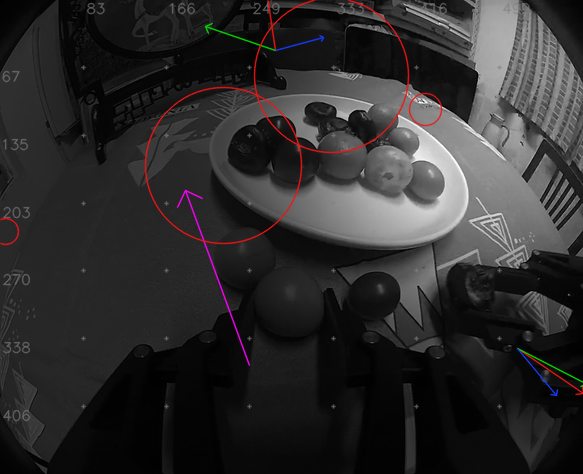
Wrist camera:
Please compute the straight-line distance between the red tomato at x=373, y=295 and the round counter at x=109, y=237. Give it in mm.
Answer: Close to 222 mm.
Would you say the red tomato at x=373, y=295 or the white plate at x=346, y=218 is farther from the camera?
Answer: The white plate.
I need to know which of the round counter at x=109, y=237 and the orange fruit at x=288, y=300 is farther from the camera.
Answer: The round counter is farther.
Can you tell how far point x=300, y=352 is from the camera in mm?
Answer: The depth is 115 mm.
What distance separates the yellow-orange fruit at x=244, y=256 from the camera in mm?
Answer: Estimated at 117 mm.
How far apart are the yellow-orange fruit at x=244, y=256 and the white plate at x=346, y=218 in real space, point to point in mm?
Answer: Roughly 87 mm.
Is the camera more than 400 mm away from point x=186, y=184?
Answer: no
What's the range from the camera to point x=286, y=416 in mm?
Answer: Depth: 92 mm.
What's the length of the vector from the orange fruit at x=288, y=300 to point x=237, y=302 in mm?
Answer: Approximately 46 mm.
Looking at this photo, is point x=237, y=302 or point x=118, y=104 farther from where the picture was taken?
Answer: Point x=118, y=104, I'd say.
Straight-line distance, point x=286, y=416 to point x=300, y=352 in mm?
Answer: I'd say 39 mm.
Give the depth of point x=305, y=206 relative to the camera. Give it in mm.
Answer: 171 mm from the camera.
